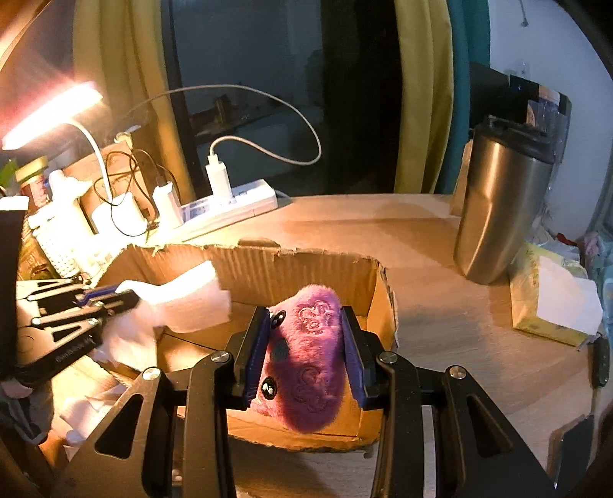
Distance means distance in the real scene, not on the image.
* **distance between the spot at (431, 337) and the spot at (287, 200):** 29.8 centimetres
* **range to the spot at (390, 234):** 29.0 centimetres
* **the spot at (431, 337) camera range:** 17.6 centimetres
